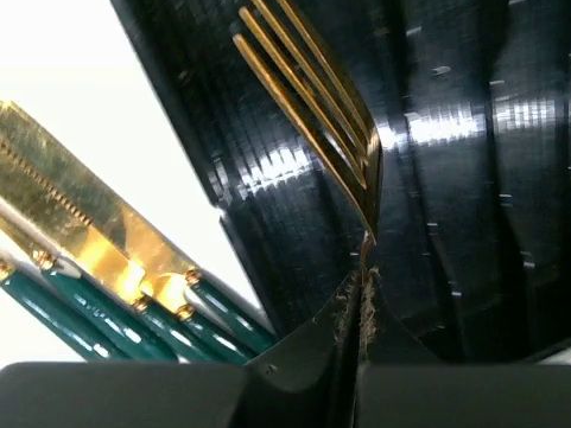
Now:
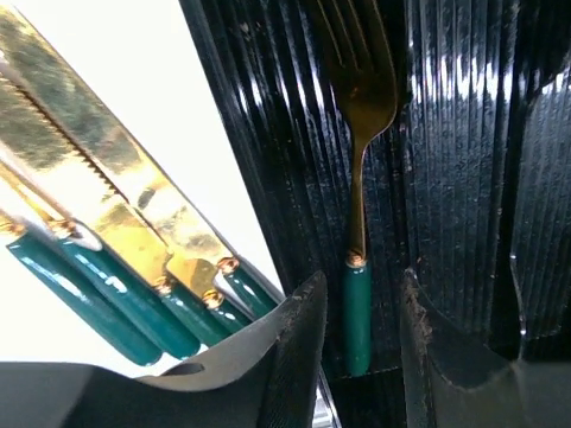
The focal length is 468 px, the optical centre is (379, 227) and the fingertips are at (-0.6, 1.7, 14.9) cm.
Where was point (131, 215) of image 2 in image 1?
[104, 243]
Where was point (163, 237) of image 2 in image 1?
[133, 260]
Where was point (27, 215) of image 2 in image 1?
[16, 254]
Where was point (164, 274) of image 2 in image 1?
[139, 293]
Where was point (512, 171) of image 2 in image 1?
[414, 159]
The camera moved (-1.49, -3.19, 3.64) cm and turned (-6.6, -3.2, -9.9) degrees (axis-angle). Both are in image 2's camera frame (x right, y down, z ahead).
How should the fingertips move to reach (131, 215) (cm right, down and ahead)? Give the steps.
Same point in image 1: (104, 243)
Lens distortion: small
With the camera's turn undone = (104, 243) rotated by (6.6, 3.2, 9.9) degrees = (142, 145)
Shift in y = 145 - 215 = -70 px
Pixels from centre = 145 - 227 = -82 px
Depth = (focal length · move down - pixels from centre · move ahead) / shift = (468 · (-3.19) - (-82) · 3.64) / (-70) = (-1492.92 - (-298.48)) / (-70) = -1194.44 / (-70) = 17.1 cm
Right of the camera = (x - centre x) · depth / focal length = (131 - 379) · 17.1 / 468 = -9.1 cm
Down from the camera = (y - centre y) · depth / focal length = (215 - 227) · 17.1 / 468 = -0.4 cm
Offset = (right, down, depth) - fingertips = (-9.1, -0.4, 17.1) - (-0.6, 1.7, 14.9) = (-8.5, -2.1, 2.2) cm
Between the fingers? no
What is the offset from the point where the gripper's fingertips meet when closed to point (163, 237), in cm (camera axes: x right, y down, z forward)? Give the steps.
Same point in image 1: (133, 260)
Lens distortion: small
With the camera's turn undone = (133, 260) rotated by (6.6, 3.2, 9.9) degrees = (167, 167)
Shift in y = 167 - 237 = -70 px
Pixels from centre = 167 - 227 = -60 px
Depth = (focal length · move down - pixels from centre · move ahead) / shift = (468 · (-3.19) - (-60) · 3.64) / (-70) = (-1492.92 - (-218.4)) / (-70) = -1274.52 / (-70) = 18.2 cm
Right of the camera = (x - centre x) · depth / focal length = (163 - 379) · 18.2 / 468 = -8.4 cm
Down from the camera = (y - centre y) · depth / focal length = (237 - 227) · 18.2 / 468 = 0.4 cm
Offset = (right, down, depth) - fingertips = (-8.4, 0.4, 18.2) - (-0.6, 1.7, 14.9) = (-7.8, -1.3, 3.3) cm
Between the fingers? no
